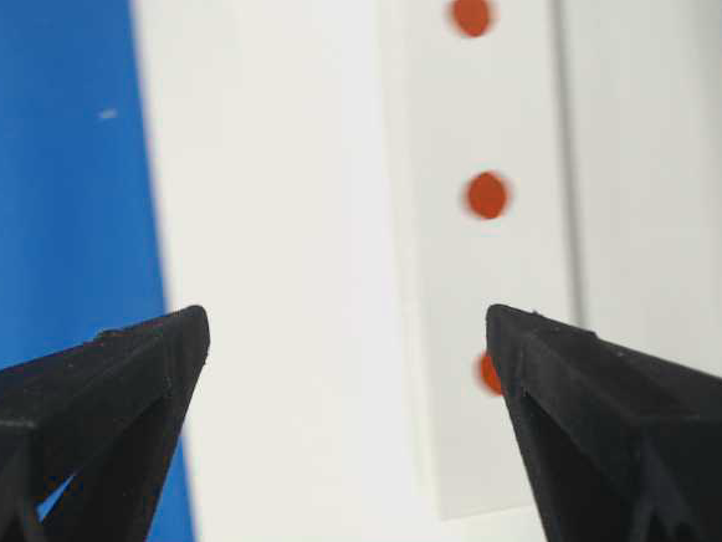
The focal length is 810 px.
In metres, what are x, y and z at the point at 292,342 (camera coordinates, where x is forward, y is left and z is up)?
(0.285, 0.024, -0.025)

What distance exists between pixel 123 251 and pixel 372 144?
0.094 meters

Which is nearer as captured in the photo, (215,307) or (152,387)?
(152,387)

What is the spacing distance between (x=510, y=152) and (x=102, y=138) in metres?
0.143

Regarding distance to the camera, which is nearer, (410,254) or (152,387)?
(152,387)

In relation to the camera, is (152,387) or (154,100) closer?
(152,387)

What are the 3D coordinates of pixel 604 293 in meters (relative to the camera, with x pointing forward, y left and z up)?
(0.301, -0.091, -0.009)

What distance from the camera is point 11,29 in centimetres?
26.9

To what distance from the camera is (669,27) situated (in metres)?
0.303

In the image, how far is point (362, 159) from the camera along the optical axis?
0.287 m

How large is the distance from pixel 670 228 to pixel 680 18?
78 millimetres

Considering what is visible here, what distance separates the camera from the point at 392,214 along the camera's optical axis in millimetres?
289

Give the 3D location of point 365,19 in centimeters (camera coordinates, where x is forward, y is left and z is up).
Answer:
(28.6, -0.2, 8.9)

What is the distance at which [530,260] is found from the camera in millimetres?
295

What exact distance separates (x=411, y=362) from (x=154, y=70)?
0.135 metres

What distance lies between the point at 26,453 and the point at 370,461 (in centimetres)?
21.9

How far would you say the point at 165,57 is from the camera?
0.277 metres

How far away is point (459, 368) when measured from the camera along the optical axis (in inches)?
11.50

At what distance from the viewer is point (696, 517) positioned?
70 millimetres

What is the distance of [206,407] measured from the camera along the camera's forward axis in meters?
0.281

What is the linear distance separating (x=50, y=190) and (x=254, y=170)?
0.225 feet
